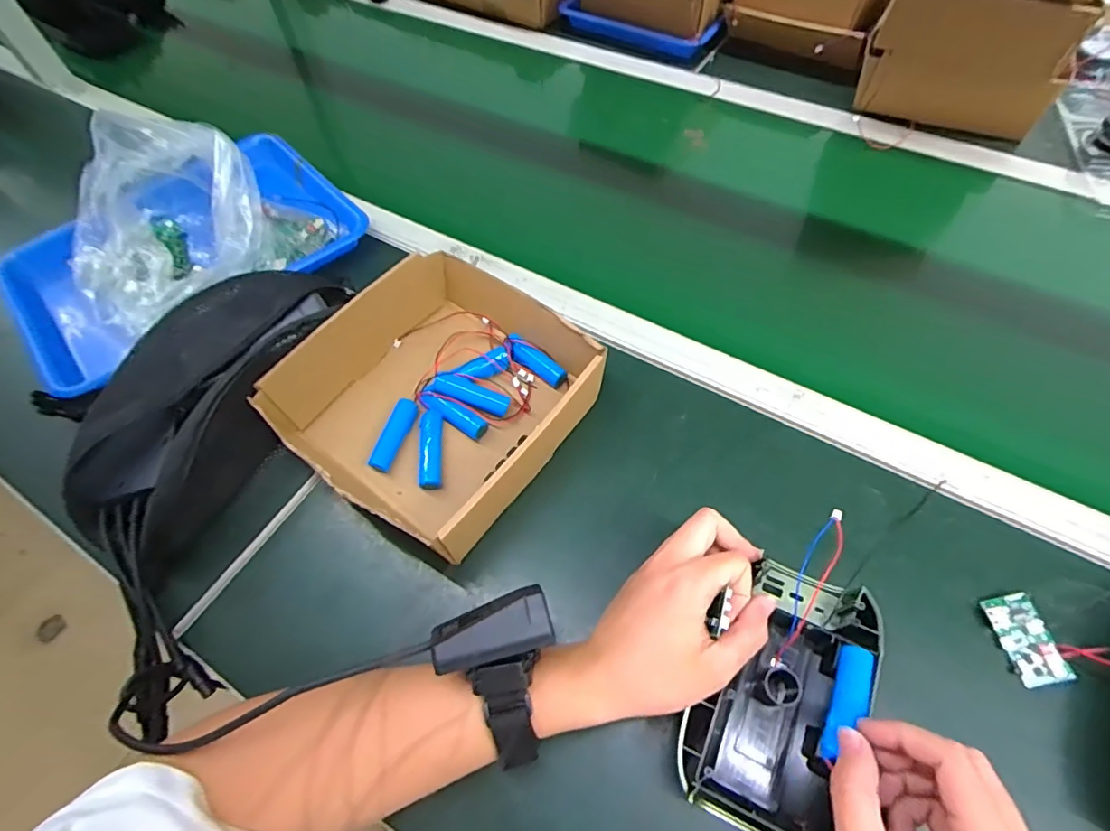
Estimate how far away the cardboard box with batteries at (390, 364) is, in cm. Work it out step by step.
Edges: (528, 294), (347, 500)
True size ≈ 23.4 cm
Size in the image = √((528 − 347)² + (500 − 294)²) = 274 px
Focal length ≈ 530 px
Depth = focal length × true size / size in the image = 530 × 23.4 / 274 = 45.3 cm
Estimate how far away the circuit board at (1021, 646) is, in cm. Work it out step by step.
Edges: (998, 595), (1051, 685)
True size ≈ 7.1 cm
Size in the image = √((1051 − 998)² + (685 − 595)²) = 104 px
Depth = focal length × true size / size in the image = 530 × 7.1 / 104 = 36.2 cm
